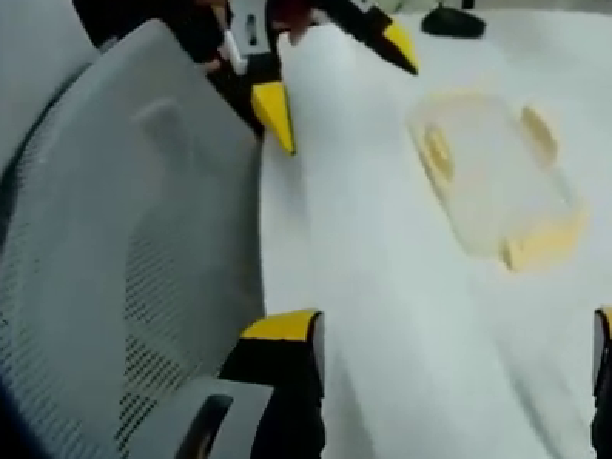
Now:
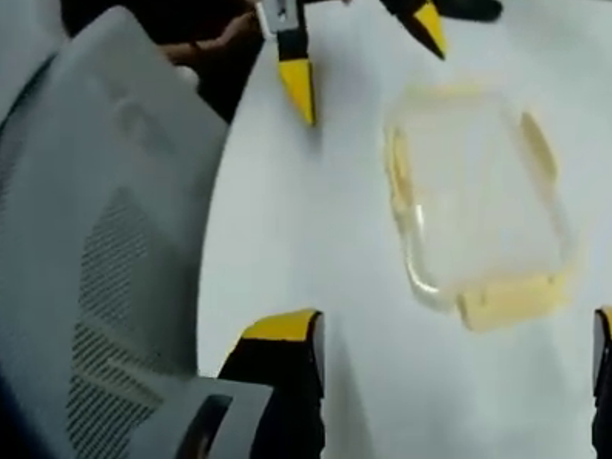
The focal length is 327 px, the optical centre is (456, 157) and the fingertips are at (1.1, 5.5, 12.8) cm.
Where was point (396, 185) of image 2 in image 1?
[436, 168]
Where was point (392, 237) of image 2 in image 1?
[433, 214]
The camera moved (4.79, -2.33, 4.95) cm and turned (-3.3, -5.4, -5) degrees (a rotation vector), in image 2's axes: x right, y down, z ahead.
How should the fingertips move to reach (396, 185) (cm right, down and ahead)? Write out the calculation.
Same point in image 1: (436, 168)
Lens distortion: small
Corrected for the turn = (436, 168) rotated by (3.3, 5.4, 5) degrees = (467, 149)
Parallax in x = 467 - 396 = 71 px
Pixels from centre = 467 - 456 = 11 px
Depth = (focal length * move right - pixels from centre * move ahead) / parallax = (327 * 4.79 - 11 * 4.95) / 71 = (1566.33 - 54.45) / 71 = 1511.88 / 71 = 21.3 cm
Right of the camera = (x - centre x) * depth / focal length = (396 - 456) * 21.3 / 327 = -3.9 cm
Down from the camera = (y - centre y) * depth / focal length = (185 - 157) * 21.3 / 327 = 1.8 cm
From the fingertips = (right, down, depth) - fingertips = (-3.9, 1.8, 21.3) - (1.1, 5.5, 12.8) = (-5.0, -3.7, 8.5) cm
Between the fingers? no
